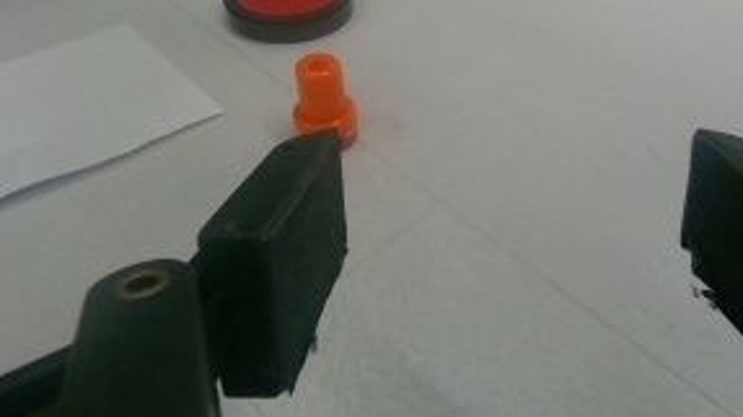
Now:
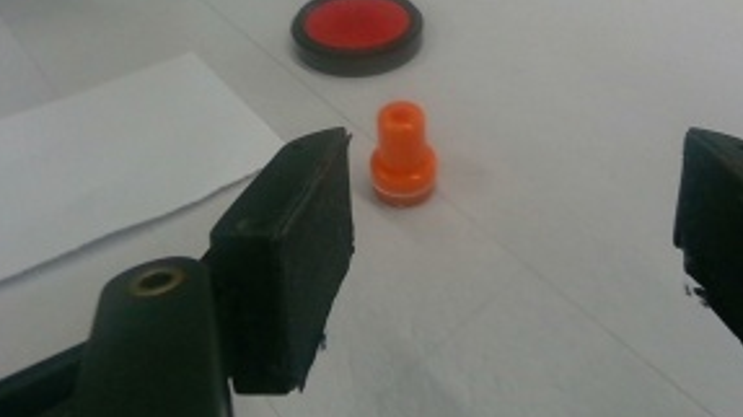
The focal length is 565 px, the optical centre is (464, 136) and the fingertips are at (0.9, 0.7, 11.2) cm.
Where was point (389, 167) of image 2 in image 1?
[310, 115]
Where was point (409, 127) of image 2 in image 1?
[326, 75]
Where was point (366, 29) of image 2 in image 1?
out of view
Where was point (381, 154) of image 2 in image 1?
[302, 104]
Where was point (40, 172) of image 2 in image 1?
out of view
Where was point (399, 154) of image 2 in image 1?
[318, 101]
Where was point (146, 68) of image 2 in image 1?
[78, 39]
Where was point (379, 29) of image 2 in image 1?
out of view
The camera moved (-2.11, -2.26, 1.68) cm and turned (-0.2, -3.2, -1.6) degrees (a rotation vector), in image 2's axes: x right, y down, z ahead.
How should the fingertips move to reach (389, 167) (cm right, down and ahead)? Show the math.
In image 1: (310, 115)
Lens distortion: small
Without the rotation = (310, 115) rotated by (0.2, 3.2, 1.6) degrees = (344, 110)
Parallax in y = 110 - 167 = -57 px
Pixels from centre = 110 - 136 = -26 px
Depth = (focal length * move down - pixels from centre * move ahead) / parallax = (565 * (-2.26) - (-26) * 1.68) / (-57) = (-1276.9 - (-43.68)) / (-57) = -1233.22 / (-57) = 21.6 cm
Right of the camera = (x - centre x) * depth / focal length = (389 - 464) * 21.6 / 565 = -2.9 cm
Down from the camera = (y - centre y) * depth / focal length = (167 - 136) * 21.6 / 565 = 1.2 cm
From the fingertips = (right, down, depth) - fingertips = (-2.9, 1.2, 21.6) - (0.9, 0.7, 11.2) = (-3.8, 0.5, 10.4) cm
Would the fingertips close on that exact spot? no
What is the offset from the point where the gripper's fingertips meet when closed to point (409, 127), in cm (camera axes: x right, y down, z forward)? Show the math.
In image 1: (326, 75)
Lens distortion: small
Without the rotation = (326, 75) rotated by (0.2, 3.2, 1.6) degrees = (361, 70)
Parallax in y = 70 - 127 = -57 px
Pixels from centre = 70 - 136 = -66 px
Depth = (focal length * move down - pixels from centre * move ahead) / parallax = (565 * (-2.26) - (-66) * 1.68) / (-57) = (-1276.9 - (-110.88)) / (-57) = -1166.02 / (-57) = 20.5 cm
Right of the camera = (x - centre x) * depth / focal length = (409 - 464) * 20.5 / 565 = -2.0 cm
Down from the camera = (y - centre y) * depth / focal length = (127 - 136) * 20.5 / 565 = -0.3 cm
From the fingertips = (right, down, depth) - fingertips = (-2.0, -0.3, 20.5) - (0.9, 0.7, 11.2) = (-2.9, -1.0, 9.3) cm
Would the fingertips close on that exact spot? no
